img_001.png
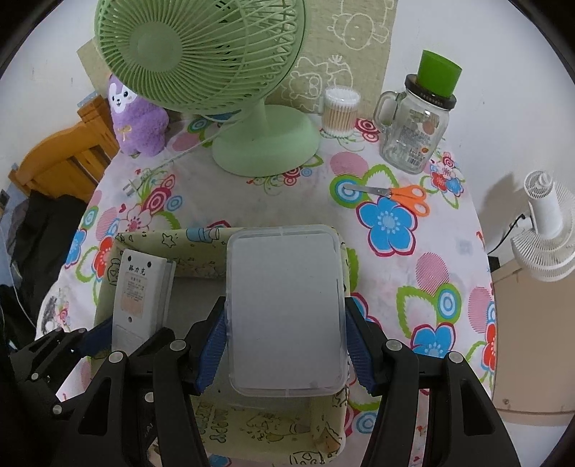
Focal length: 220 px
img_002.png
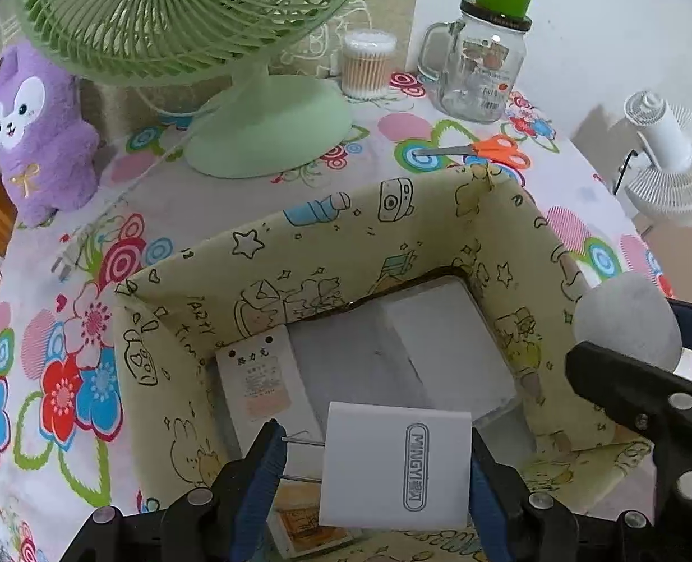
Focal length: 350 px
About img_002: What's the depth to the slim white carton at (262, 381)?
172 millimeters.

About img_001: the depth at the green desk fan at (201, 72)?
Looks like 124 millimeters.

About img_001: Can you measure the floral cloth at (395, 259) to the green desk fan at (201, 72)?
Somewhere around 271 millimeters.

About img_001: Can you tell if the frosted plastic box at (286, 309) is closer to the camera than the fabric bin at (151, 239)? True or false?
true

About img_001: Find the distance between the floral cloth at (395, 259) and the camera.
Approximately 237 millimeters.

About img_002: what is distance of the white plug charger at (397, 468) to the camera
The white plug charger at (397, 468) sits about 87 millimeters away.

